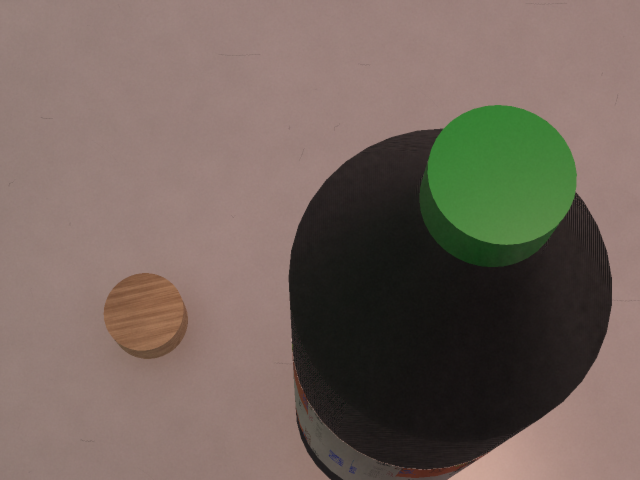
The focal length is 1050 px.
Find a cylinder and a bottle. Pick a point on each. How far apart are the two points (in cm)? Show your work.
Cylinder: at (146, 315), depth: about 49.9 cm
Bottle: at (443, 297), depth: about 23.7 cm
Offset in the image plane: about 11.2 cm
Depth offset = 49.9 - 23.7 = 26.2 cm
Total distance = sqrt(offset in the image plane^2 + depth offset^2) = sqrt(11.2^2 + 26.2^2) = 28.5 cm
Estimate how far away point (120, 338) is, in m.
0.495
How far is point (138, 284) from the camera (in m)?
0.503
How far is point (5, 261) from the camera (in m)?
0.527
